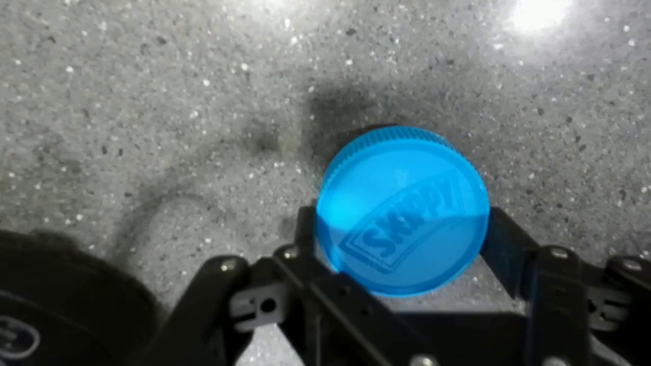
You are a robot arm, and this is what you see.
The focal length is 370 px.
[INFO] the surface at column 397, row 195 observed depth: 15 centimeters
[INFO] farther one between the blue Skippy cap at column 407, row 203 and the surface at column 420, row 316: the blue Skippy cap at column 407, row 203
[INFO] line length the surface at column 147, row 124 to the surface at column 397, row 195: 12 centimeters
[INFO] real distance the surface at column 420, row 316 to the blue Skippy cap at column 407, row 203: 6 centimeters
